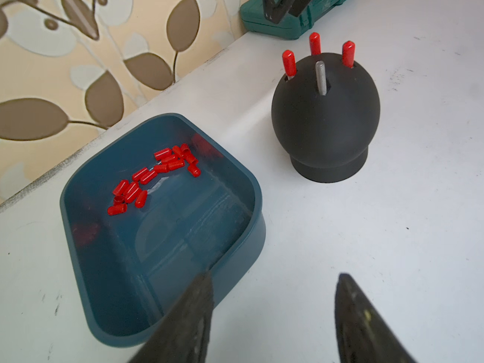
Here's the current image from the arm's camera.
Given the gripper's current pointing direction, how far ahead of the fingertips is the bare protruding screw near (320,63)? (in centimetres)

approx. 16 cm

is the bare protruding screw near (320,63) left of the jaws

no

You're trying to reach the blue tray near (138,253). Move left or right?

left

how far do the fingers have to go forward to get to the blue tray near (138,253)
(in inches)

approx. 6 in

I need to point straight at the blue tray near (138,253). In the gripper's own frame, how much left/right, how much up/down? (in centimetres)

left: 16 cm, down: 15 cm

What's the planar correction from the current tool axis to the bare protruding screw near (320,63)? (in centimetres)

right: 4 cm, up: 5 cm

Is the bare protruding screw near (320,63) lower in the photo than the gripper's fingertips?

no

